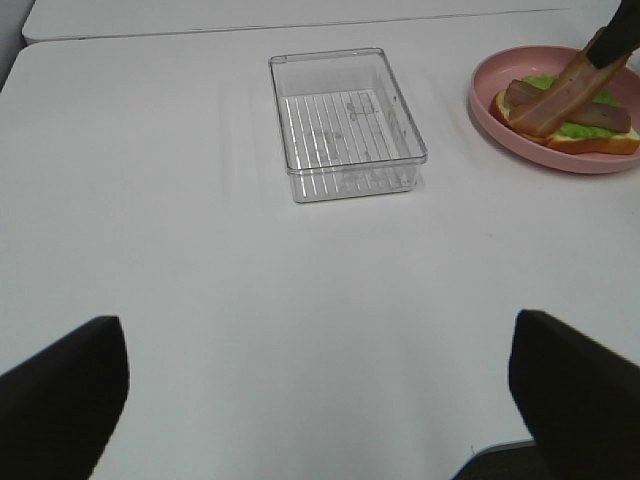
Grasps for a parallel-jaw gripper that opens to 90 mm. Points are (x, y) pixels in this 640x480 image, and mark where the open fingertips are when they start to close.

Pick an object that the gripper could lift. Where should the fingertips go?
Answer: [[383, 139], [429, 144]]

